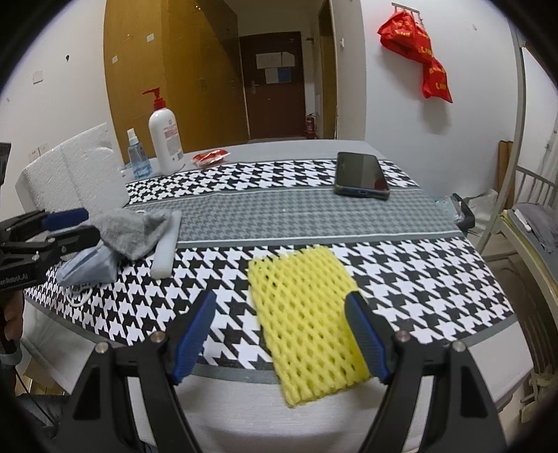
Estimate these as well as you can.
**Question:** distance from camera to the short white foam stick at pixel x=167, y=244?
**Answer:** 20.2 centimeters.

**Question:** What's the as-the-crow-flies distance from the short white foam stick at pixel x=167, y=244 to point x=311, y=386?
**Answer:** 18.7 centimeters.

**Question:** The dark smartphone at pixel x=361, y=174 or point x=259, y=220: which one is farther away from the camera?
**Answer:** The dark smartphone at pixel x=361, y=174.

